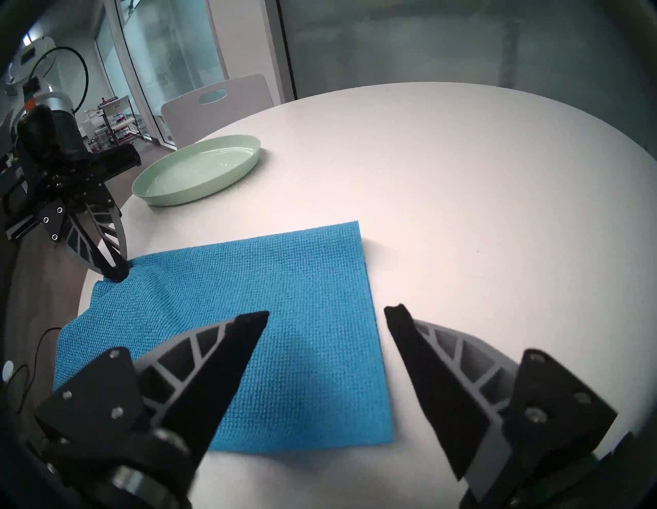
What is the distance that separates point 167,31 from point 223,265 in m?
2.81

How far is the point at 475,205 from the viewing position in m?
0.21

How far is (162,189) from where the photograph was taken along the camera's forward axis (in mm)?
323

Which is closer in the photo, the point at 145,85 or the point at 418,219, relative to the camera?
the point at 418,219

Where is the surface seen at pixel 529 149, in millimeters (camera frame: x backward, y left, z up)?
(-276, -259, 125)

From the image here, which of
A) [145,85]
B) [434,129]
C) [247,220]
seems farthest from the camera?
[145,85]

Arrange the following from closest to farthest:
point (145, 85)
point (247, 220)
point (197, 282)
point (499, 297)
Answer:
point (499, 297), point (197, 282), point (247, 220), point (145, 85)

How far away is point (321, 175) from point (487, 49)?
29.00 inches

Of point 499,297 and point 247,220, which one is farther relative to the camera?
point 247,220

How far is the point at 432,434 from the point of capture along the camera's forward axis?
0.10 metres

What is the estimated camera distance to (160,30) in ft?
5.93

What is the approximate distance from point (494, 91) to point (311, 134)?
0.47m

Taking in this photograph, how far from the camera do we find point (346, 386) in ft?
0.38

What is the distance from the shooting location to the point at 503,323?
0.422 ft

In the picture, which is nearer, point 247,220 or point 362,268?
point 362,268

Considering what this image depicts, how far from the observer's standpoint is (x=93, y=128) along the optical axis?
11.728ft

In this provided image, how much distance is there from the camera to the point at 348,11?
0.77 meters

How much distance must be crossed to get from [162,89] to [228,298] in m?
3.53

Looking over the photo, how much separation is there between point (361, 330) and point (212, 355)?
0.269ft

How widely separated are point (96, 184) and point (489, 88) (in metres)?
0.78

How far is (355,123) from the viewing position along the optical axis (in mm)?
408

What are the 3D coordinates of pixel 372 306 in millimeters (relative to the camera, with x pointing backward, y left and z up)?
(-148, -28, -34)

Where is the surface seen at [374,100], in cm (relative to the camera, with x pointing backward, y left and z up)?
(-51.4, -10.6, 31.8)
